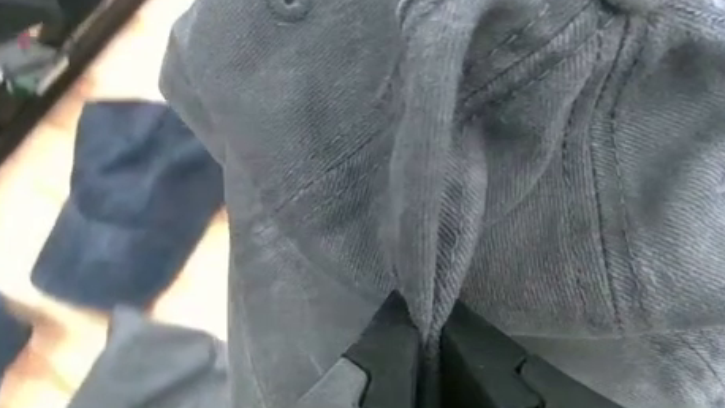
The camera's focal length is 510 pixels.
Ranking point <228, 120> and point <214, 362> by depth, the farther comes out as point <214, 362>.
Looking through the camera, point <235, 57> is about 12.1 cm away.
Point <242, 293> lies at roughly 12.6 cm from the camera.
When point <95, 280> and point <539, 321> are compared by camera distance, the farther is point <95, 280>.
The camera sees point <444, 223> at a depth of 9.4 cm.
